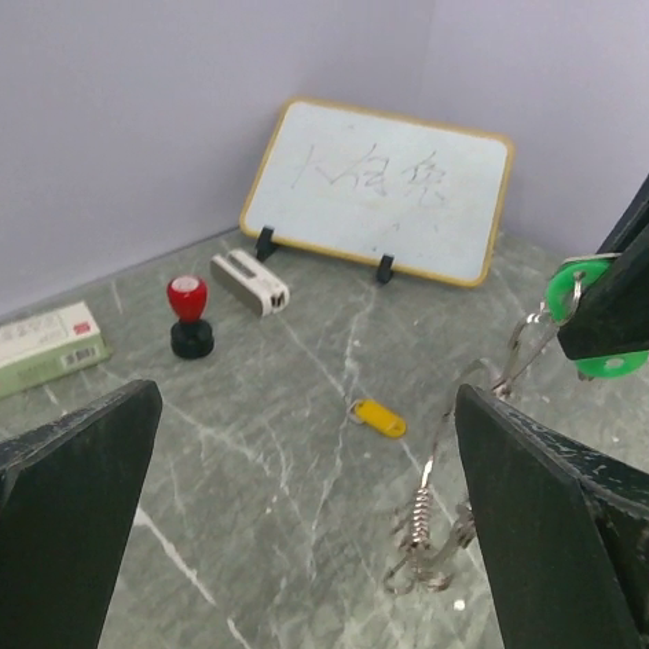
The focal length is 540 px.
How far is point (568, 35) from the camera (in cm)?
65.4
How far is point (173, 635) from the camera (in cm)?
32.4
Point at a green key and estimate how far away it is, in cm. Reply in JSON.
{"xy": [564, 290], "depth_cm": 15.5}
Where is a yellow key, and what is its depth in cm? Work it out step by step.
Location: (380, 417)
Endpoints: (354, 404), (405, 431)
Size in the image = sqrt((405 - 354)**2 + (431 - 404)**2) = 58 px
Actual size ~ 5.0 cm
Distance from the camera = focal length * actual size / size in the image = 540 * 5.0 / 58 = 46.6 cm
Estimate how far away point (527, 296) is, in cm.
63.8
